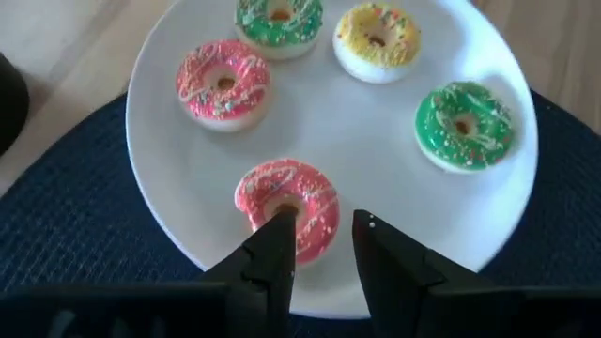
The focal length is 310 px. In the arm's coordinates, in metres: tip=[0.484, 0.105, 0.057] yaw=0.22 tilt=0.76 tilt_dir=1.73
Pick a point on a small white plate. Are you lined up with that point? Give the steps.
Small white plate: at (169, 178)
Going straight down, the gripper lands at: (324, 235)
Offset right in the picture ~ -0.068 m
Offset up in the picture ~ 0.025 m
Picture right, in the arm's axes = (cos(yaw), sin(yaw)) = (cos(0.22), sin(0.22)) = (0.976, 0.218)
Picture up, in the arm's axes = (-sin(yaw), cos(yaw)) = (-0.218, 0.976)
Move = offset right * picture right + offset up * picture up = -0.068 * (0.976, 0.218) + 0.025 * (-0.218, 0.976) = (-0.072, 0.010) m
New position = tip + move = (0.484, 0.105) + (-0.072, 0.010) = (0.412, 0.115) m
Distance to move = sqrt((-0.072)**2 + 0.010**2) = 0.073 m
Lined up (within 0.02 m)? 0.073 >= 0.02, so no
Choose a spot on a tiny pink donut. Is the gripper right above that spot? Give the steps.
Tiny pink donut: at (300, 192)
Going straight down, the gripper lands at: (324, 235)
Offset right in the picture ~ -0.009 m
Offset up in the picture ~ 0.017 m
Picture right, in the arm's axes = (cos(yaw), sin(yaw)) = (cos(0.22), sin(0.22)) = (0.976, 0.218)
Picture up, in the arm's axes = (-sin(yaw), cos(yaw)) = (-0.218, 0.976)
Move = offset right * picture right + offset up * picture up = -0.009 * (0.976, 0.218) + 0.017 * (-0.218, 0.976) = (-0.012, 0.015) m
New position = tip + move = (0.484, 0.105) + (-0.012, 0.015) = (0.472, 0.120) m
Distance to move = sqrt((-0.012)**2 + 0.015**2) = 0.019 m
Lined up (within 0.02 m)? 0.019 < 0.02, so yes
